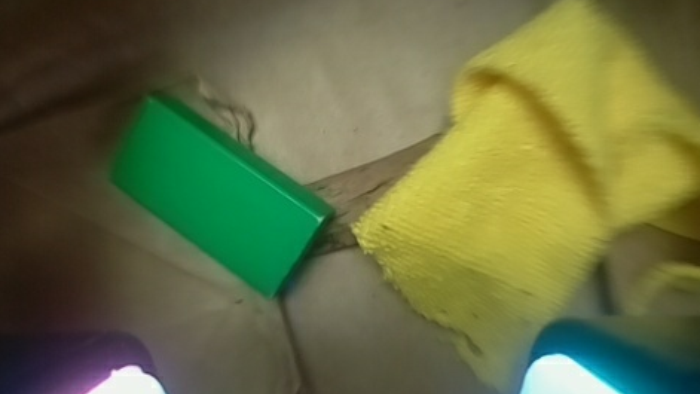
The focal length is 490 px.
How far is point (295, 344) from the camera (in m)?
0.16
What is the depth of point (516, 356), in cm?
15.5
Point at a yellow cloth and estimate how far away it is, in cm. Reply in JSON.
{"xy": [569, 147], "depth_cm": 13.1}
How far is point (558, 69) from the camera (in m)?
0.13
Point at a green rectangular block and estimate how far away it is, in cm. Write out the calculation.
Pixel: (180, 167)
Opposite edges: (128, 132), (302, 254)
Span in the image = √((302 − 128)² + (254 − 132)²) = 213 px
Actual span ≈ 6.2 cm
Distance from the camera = focal length × actual span ÷ span in the image = 490 × 6.2 ÷ 213 = 14.3 cm
